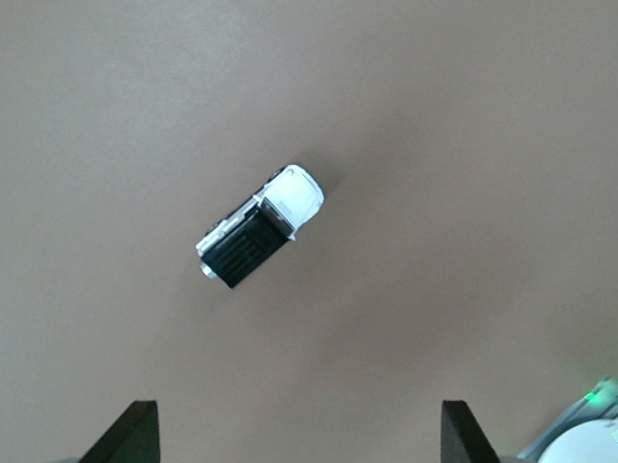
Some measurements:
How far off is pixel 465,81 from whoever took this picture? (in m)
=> From where the picture was taken, pixel 465,81 is about 0.461 m away.
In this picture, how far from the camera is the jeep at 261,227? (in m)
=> As far as I can tell, the jeep at 261,227 is 0.432 m from the camera.
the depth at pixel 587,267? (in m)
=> The distance between the lens and pixel 587,267 is 0.533 m.
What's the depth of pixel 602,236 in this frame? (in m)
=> In this image, the depth of pixel 602,236 is roughly 0.526 m.
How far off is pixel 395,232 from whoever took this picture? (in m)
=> Relative to the camera, pixel 395,232 sits at a depth of 0.494 m.
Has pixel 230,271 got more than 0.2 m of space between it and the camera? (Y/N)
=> Y
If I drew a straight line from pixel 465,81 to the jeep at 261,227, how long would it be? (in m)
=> The 3D distance between pixel 465,81 and the jeep at 261,227 comes to 0.244 m.
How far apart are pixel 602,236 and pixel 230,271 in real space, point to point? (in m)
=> The distance separating pixel 602,236 and pixel 230,271 is roughly 0.413 m.
